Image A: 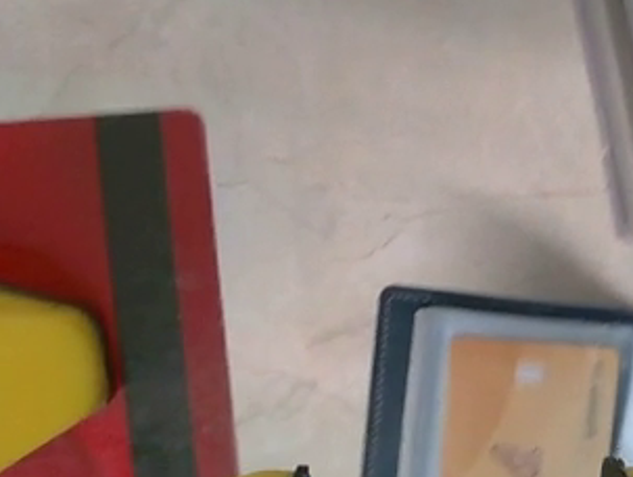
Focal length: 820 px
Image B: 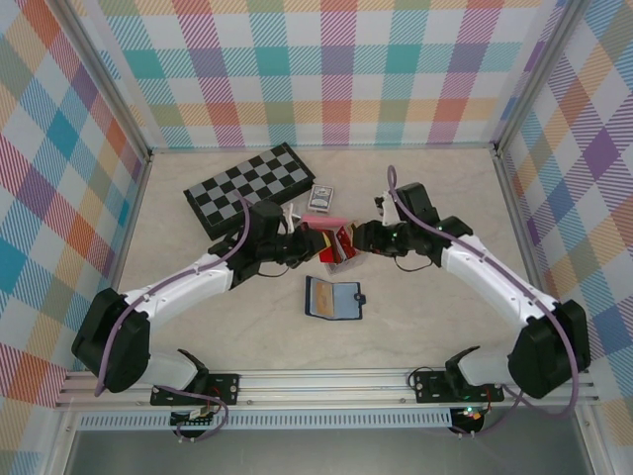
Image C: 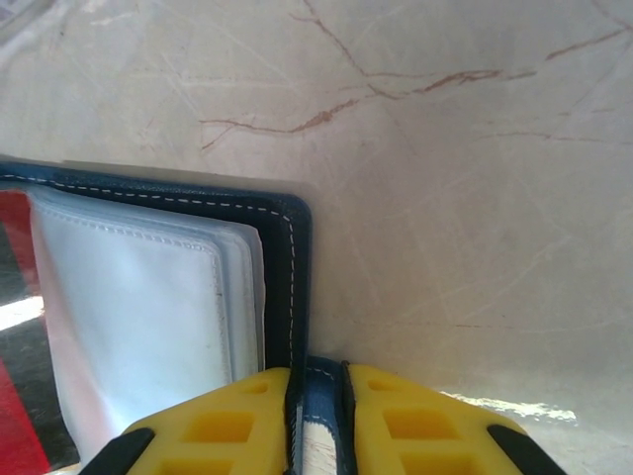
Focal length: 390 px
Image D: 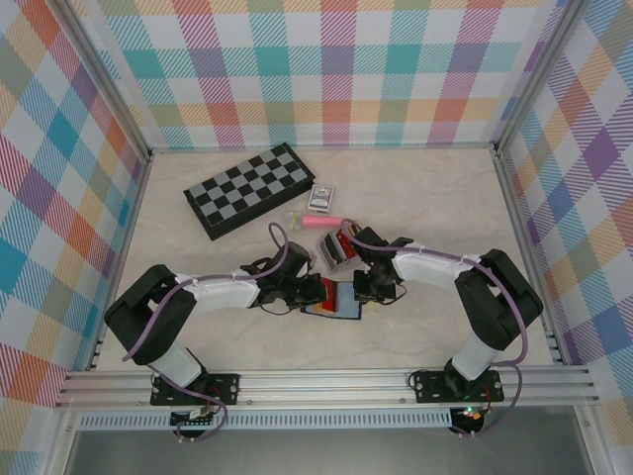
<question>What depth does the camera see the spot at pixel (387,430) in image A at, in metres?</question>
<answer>0.274 metres</answer>
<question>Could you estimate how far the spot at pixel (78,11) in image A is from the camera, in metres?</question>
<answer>0.525 metres</answer>
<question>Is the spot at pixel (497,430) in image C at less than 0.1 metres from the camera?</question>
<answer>yes</answer>
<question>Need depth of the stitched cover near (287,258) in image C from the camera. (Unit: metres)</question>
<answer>0.080 metres</answer>
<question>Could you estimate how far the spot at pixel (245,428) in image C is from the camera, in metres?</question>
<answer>0.070 metres</answer>
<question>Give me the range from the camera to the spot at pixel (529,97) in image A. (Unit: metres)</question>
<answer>0.283 metres</answer>
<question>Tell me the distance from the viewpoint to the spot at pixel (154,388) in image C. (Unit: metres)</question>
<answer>0.097 metres</answer>
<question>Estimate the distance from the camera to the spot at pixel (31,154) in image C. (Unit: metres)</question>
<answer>0.086 metres</answer>
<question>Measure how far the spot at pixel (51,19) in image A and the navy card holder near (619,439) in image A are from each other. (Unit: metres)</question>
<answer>0.448 metres</answer>
